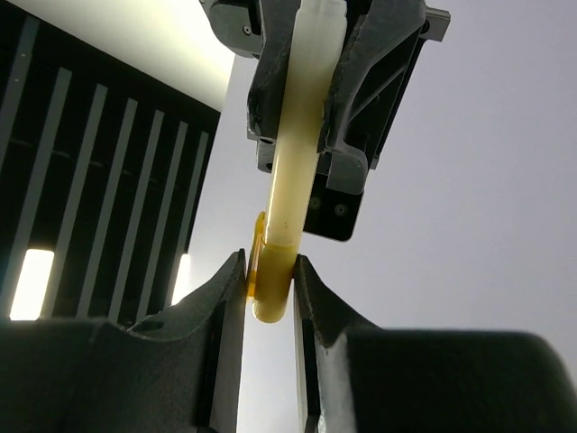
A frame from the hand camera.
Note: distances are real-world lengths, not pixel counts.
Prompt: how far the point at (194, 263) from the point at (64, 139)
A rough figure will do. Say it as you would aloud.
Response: one hundred seventy-three centimetres

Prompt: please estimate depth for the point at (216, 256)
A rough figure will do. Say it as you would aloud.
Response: ninety-four centimetres

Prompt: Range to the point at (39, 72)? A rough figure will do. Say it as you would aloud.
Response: two hundred four centimetres

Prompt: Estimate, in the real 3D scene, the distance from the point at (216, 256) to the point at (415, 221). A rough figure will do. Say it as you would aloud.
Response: fifty-two centimetres

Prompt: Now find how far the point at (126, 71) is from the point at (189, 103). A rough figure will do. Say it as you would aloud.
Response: forty-two centimetres

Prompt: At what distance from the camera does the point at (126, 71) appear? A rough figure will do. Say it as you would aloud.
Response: two hundred nineteen centimetres

